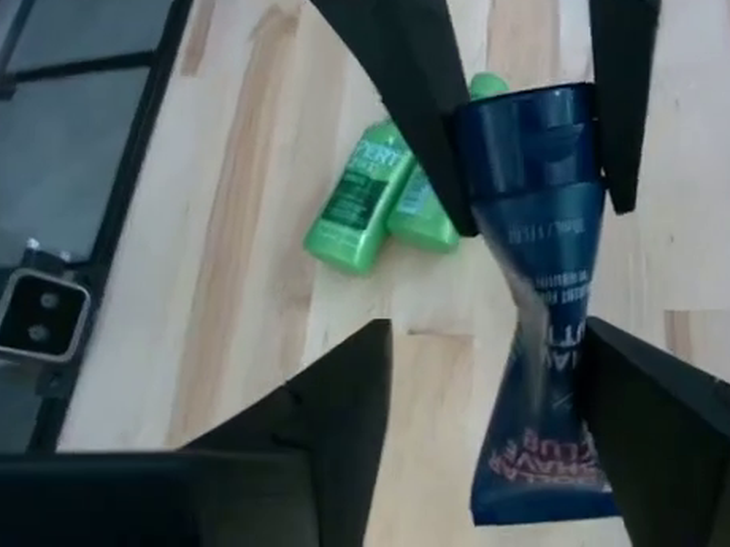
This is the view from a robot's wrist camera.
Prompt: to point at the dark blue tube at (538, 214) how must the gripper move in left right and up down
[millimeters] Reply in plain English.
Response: That's 7 mm to the right and 30 mm up.

